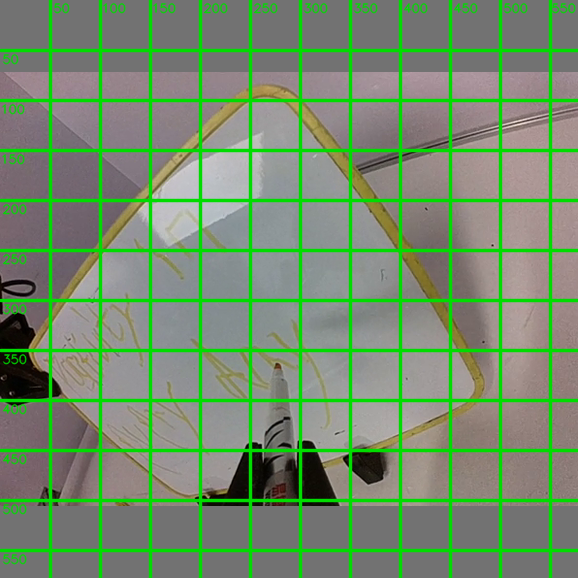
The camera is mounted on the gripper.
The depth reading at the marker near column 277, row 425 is 102 mm.
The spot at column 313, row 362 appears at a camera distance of 181 mm.
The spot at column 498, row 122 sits 325 mm from the camera.
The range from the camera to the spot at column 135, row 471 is 396 mm.
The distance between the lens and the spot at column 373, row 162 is 456 mm.
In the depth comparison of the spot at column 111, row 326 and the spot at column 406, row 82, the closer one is the spot at column 111, row 326.
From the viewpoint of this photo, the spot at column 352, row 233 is 148 mm away.
